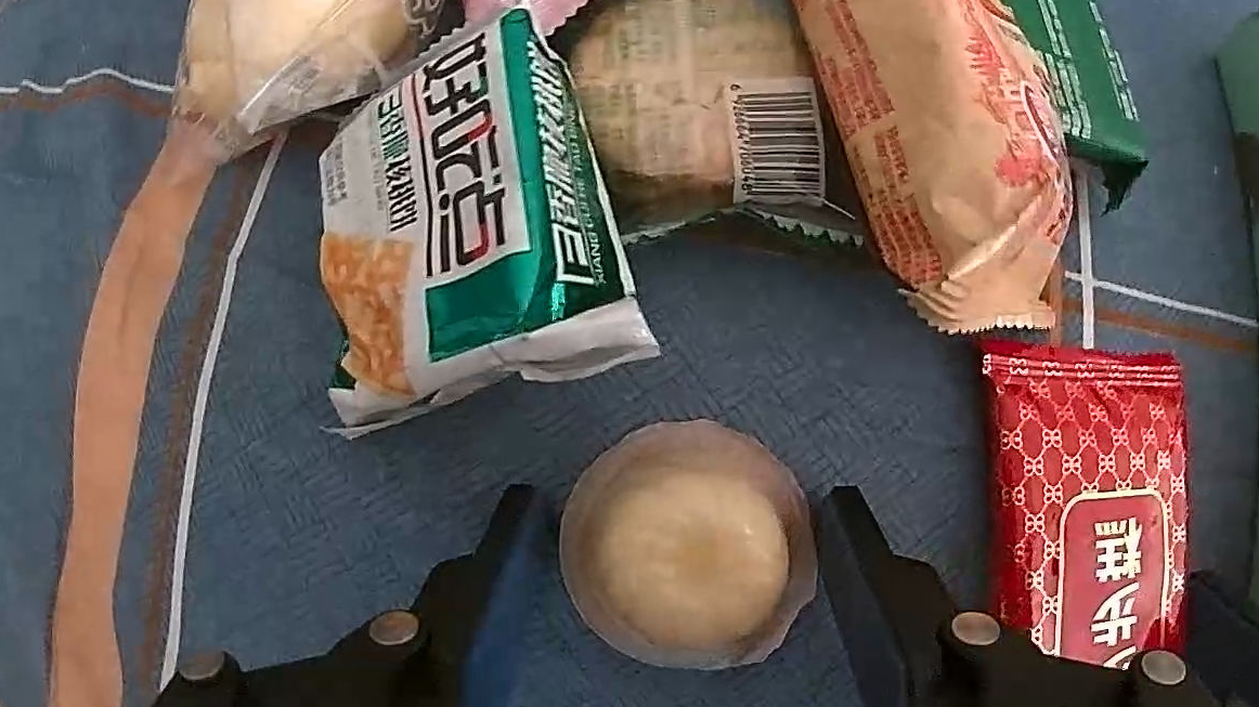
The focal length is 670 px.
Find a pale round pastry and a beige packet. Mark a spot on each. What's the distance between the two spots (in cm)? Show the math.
Pale round pastry: at (690, 553), depth ≈ 8.9 cm
Beige packet: at (937, 89), depth ≈ 9.6 cm
Difference across the image ≈ 8.0 cm
Depth difference = 9.6 − 8.9 = 0.7 cm
Total distance = √(difference across the image² + depth difference²) = √(8.0² + 0.7²) = 8.0 cm
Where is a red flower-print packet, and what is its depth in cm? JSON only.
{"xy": [1088, 431], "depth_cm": 12.1}
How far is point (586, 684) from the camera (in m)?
0.115
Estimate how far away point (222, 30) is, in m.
0.102
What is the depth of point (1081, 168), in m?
0.133
